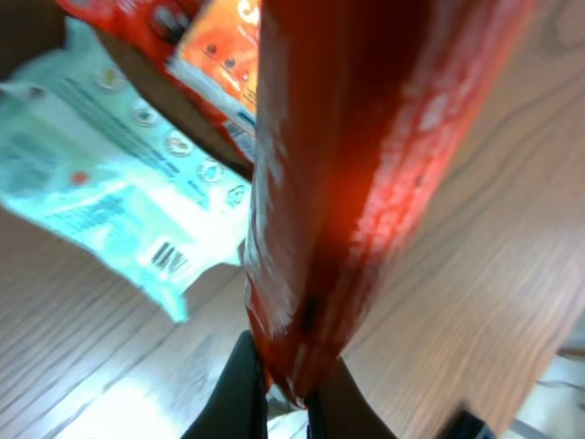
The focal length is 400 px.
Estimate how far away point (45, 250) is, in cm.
18.0
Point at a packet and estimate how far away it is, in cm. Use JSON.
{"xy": [68, 150], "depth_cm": 15.8}
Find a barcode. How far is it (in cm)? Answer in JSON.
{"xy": [170, 261], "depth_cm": 18.0}
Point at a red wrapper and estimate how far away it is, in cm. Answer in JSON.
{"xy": [380, 68], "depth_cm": 3.9}
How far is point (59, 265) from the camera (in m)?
0.18
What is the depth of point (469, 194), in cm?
30.1
